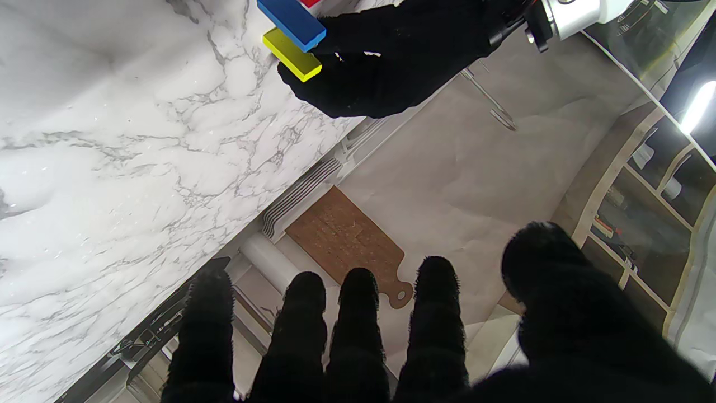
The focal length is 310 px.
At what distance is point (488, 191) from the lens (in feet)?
2.636

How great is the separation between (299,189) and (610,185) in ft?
3.017

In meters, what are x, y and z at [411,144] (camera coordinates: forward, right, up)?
(0.799, 0.161, 0.160)

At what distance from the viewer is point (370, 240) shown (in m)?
0.737

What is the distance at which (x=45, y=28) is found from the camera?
11.4 centimetres

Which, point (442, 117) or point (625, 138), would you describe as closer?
point (442, 117)

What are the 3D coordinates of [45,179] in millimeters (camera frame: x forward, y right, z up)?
(164, -167, 14)

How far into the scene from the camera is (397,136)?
0.801 m

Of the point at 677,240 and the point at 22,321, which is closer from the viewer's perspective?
the point at 22,321

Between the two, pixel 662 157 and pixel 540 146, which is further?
pixel 662 157

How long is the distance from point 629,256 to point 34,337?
48.15 inches

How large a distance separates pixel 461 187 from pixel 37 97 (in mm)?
786

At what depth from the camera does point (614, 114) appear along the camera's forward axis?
957 mm

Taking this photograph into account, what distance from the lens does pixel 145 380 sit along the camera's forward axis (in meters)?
0.599

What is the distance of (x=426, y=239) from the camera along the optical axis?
749 mm

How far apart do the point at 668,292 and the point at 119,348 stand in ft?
4.392

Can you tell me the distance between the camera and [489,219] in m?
0.785

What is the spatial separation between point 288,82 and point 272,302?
531 mm

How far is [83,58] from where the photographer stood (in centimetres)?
13.3

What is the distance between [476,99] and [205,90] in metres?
0.817

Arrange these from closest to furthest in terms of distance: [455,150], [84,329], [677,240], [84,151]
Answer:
[84,151]
[84,329]
[455,150]
[677,240]

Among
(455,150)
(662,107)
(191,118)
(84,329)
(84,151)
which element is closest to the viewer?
(84,151)

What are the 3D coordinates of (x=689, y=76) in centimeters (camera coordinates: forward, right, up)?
(106.7, 121.5, 46.1)
